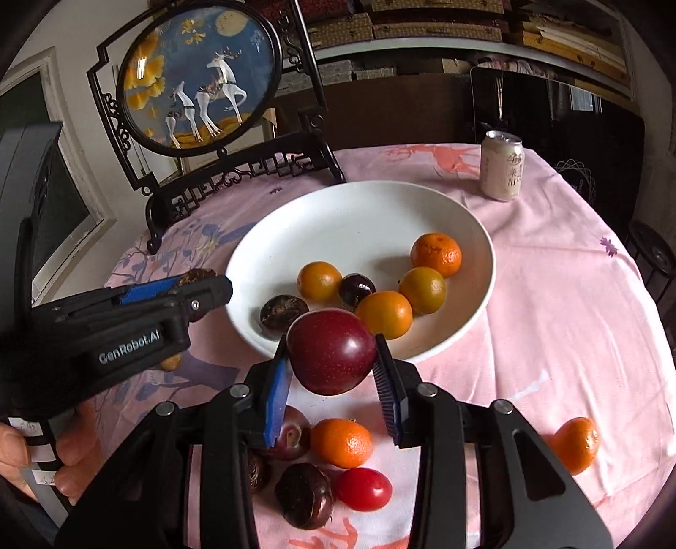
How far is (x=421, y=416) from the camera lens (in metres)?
0.068

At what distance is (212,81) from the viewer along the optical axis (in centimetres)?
30.8

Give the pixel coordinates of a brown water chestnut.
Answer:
(282,311)

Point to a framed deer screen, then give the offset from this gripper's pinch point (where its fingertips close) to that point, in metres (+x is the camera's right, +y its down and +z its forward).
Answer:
[199, 80], offset (-0.228, -0.364, 0.170)

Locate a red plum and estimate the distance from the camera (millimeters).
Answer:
[332, 351], 97 millimeters

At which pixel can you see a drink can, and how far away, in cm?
(502,166), 26.7 cm

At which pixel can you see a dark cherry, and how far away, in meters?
(356, 289), 0.204 meters

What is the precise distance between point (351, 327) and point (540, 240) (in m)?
0.260

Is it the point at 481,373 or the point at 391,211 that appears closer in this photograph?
the point at 481,373

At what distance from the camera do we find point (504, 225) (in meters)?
0.255

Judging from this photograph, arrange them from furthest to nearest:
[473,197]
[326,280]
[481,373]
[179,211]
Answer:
[179,211]
[473,197]
[326,280]
[481,373]

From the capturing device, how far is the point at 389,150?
19.34 inches

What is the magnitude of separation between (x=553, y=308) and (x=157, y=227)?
0.616 metres

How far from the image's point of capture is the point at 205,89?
31.4 centimetres

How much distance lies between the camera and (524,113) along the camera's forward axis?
641 mm

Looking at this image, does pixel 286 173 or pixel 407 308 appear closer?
pixel 407 308

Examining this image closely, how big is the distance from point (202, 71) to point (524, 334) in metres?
0.554

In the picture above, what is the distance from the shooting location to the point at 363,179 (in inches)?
16.30

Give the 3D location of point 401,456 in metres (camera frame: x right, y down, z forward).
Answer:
(0.042, 0.115, 0.133)

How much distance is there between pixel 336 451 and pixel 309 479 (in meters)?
0.023

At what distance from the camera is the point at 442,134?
34.41 inches

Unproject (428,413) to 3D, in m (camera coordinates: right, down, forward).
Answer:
(0.027, 0.040, 0.066)

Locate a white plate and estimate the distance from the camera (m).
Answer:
(359, 224), 0.306 m
